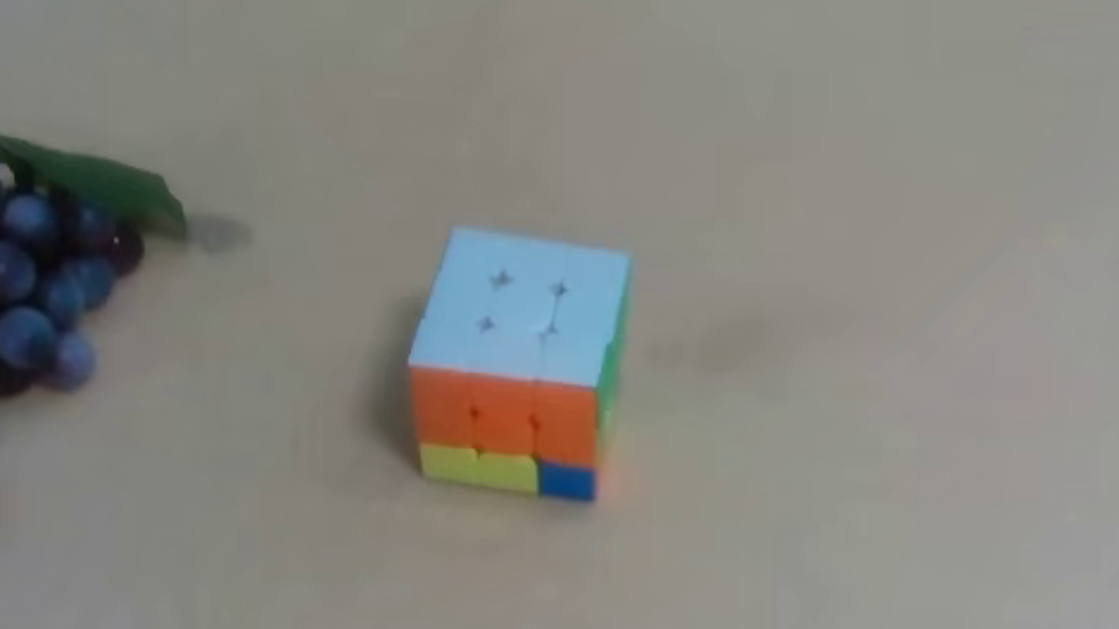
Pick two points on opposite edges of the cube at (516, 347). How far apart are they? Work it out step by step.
Real span: about 7.3 cm
Endpoints: (494, 487), (534, 238)
Apparent span = sqrt((534 - 494)^2 + (487 - 238)^2) = 252 px
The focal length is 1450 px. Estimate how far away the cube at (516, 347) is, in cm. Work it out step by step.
Distance = focal length * real span / apparent span = 1450 * 7.3 / 252 = 42.0 cm
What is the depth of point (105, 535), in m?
0.43
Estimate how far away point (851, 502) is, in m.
0.43
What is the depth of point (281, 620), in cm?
41.1
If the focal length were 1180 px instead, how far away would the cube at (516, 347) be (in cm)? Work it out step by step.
Distance = focal length * real span / apparent span = 1180 * 7.3 / 252 = 34.2 cm
